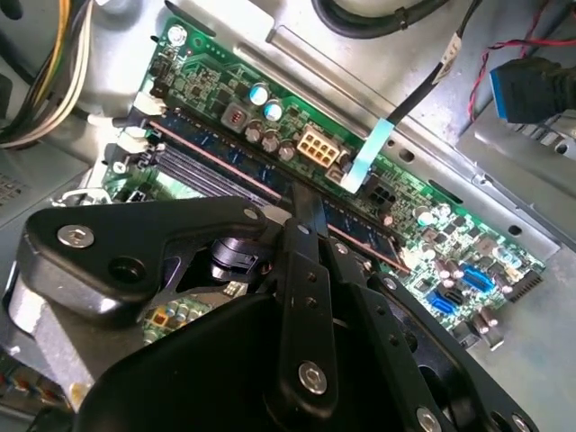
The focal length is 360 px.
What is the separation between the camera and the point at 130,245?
75 millimetres

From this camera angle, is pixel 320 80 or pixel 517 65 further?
pixel 320 80

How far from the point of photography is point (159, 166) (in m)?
0.178

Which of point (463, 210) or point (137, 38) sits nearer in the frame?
point (137, 38)

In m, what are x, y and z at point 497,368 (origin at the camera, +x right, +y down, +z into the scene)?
(0.125, 0.091, 0.210)

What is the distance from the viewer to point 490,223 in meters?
0.202

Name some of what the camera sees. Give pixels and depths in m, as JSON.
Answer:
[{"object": "stick", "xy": [225, 162], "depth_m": 0.154}]

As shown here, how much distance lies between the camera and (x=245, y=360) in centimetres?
6.9

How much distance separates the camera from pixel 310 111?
17.0 centimetres

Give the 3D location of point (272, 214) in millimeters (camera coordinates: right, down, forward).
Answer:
(-5, 0, 130)

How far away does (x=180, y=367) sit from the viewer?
0.061 m

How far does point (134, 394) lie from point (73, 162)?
0.556ft

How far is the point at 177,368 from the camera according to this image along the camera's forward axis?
61mm

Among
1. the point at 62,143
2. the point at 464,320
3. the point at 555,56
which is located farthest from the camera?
the point at 464,320

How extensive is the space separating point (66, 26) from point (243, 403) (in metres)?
0.173

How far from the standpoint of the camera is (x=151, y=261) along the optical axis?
0.074 m

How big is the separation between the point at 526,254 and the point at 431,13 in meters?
0.144

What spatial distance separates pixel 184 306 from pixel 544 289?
0.218 m
